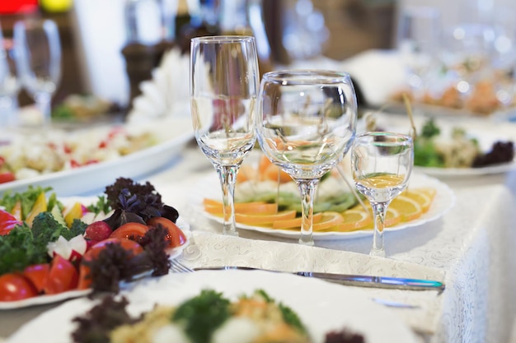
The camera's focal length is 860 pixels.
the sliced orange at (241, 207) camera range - 86.5 cm
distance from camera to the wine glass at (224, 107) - 77.8 cm
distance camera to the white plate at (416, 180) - 95.4 cm
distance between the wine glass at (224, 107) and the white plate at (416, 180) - 27.9 cm
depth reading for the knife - 70.0 cm
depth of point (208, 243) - 77.5 cm
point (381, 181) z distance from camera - 74.6 cm
